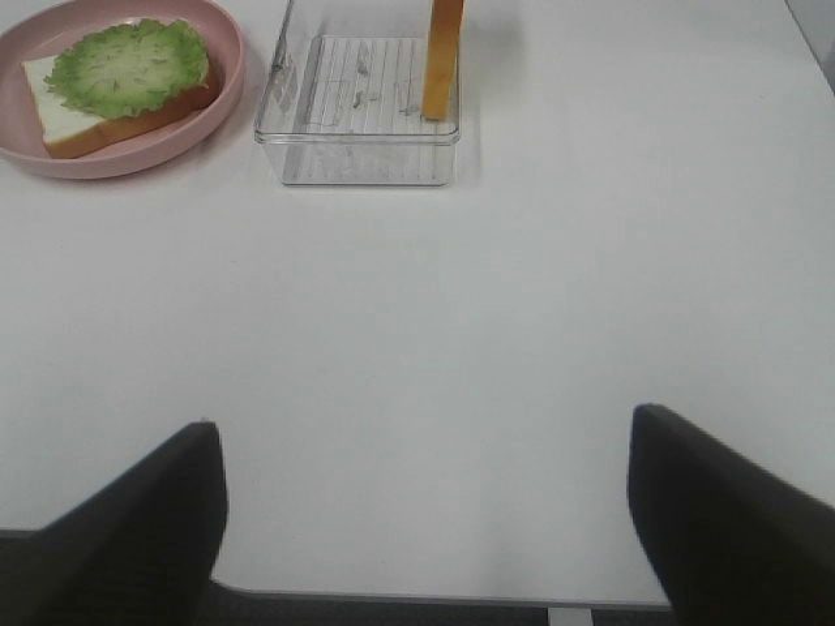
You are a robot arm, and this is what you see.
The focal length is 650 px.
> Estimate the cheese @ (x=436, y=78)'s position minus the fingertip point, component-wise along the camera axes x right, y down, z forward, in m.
[0.013, -0.177, 0.330]
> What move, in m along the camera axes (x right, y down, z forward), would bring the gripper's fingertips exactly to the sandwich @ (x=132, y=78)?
[-0.204, -0.183, 0.350]
